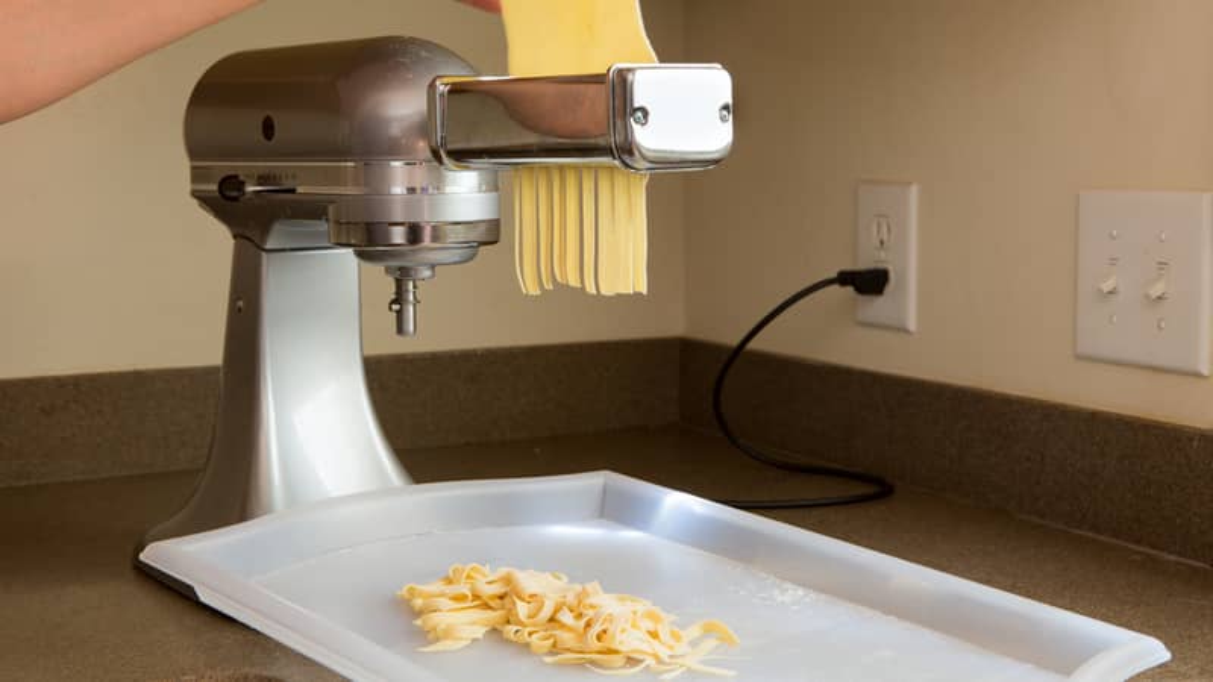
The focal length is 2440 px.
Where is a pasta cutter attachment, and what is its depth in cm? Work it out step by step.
Location: (587, 118)
Edge pixels: (429, 122), (730, 112)
Apparent size = √((730 - 429)² + (122 - 112)²) = 301 px
Real size ≈ 17.0 cm
Distance from the camera = focal length · real size / apparent size = 2440 · 17.0 / 301 = 137.8 cm
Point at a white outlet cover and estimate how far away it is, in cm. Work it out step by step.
Location: (889, 252)
Edge pixels: (886, 182), (892, 328)
Apparent size = √((892 - 886)² + (328 - 182)²) = 146 px
Real size ≈ 11.4 cm
Distance from the camera = focal length · real size / apparent size = 2440 · 11.4 / 146 = 190.5 cm
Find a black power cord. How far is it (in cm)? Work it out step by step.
Location: (878, 484)
Edge pixels: (790, 508), (814, 284)
Apparent size = √((814 - 790)² + (508 - 284)²) = 225 px
Real size ≈ 17.9 cm
Distance from the camera = focal length · real size / apparent size = 2440 · 17.9 / 225 = 194.1 cm
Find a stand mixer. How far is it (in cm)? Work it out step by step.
Location: (388, 209)
Edge pixels: (143, 541), (684, 64)
Apparent size = √((684 - 143)² + (541 - 64)²) = 721 px
Real size ≈ 48.1 cm
Distance from the camera = focal length · real size / apparent size = 2440 · 48.1 / 721 = 162.8 cm
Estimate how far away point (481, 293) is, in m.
2.11
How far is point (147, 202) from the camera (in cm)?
195.5
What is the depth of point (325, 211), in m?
1.62
